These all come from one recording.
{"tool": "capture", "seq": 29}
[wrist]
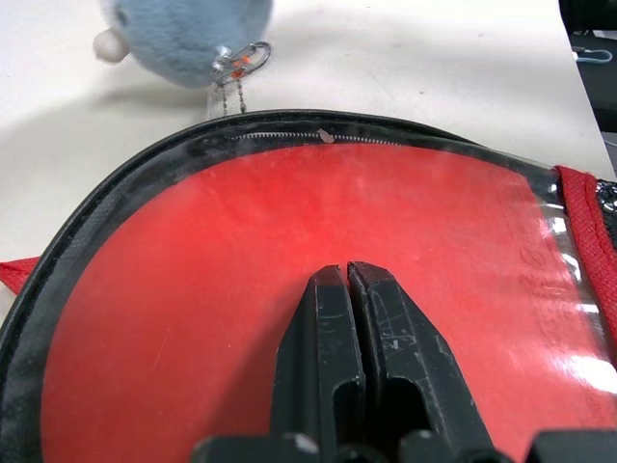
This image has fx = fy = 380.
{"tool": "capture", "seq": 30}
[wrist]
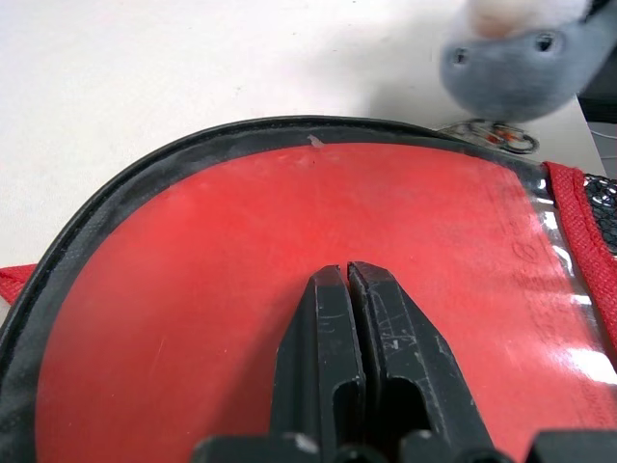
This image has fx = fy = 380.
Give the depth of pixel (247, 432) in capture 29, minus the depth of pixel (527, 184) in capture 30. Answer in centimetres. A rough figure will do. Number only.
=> -5
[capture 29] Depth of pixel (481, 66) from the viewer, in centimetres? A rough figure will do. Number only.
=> 24
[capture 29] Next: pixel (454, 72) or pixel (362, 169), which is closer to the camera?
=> pixel (362, 169)
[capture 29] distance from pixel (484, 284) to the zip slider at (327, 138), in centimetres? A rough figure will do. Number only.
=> 8
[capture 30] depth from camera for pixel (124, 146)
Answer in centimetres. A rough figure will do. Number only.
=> 18
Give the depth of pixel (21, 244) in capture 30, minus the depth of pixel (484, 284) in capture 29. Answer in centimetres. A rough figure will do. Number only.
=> 3
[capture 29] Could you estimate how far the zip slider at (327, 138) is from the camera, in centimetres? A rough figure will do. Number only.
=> 15
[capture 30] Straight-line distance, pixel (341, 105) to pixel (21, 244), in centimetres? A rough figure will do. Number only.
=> 16
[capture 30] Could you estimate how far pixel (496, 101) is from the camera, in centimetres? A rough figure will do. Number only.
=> 15
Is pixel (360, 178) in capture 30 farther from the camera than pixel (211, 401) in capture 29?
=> Yes.
